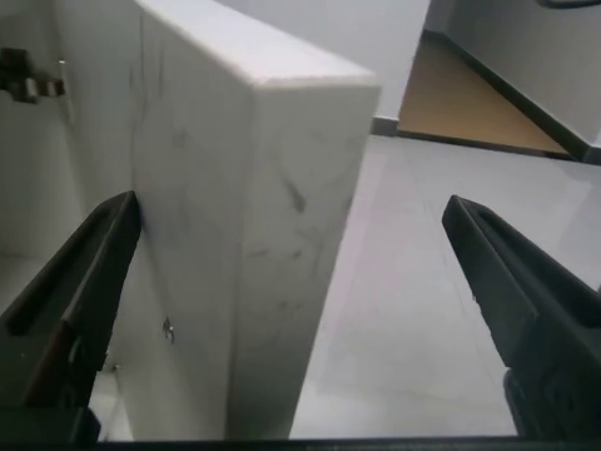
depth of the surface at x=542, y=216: 1.47 meters
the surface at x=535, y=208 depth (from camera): 1.50 meters
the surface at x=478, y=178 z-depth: 1.64 meters
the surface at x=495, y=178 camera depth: 1.66 meters
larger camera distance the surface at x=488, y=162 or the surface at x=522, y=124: The surface at x=522, y=124
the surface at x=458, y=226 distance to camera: 0.12 meters
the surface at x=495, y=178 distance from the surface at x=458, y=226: 1.70 meters
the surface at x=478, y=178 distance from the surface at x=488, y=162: 0.19 meters
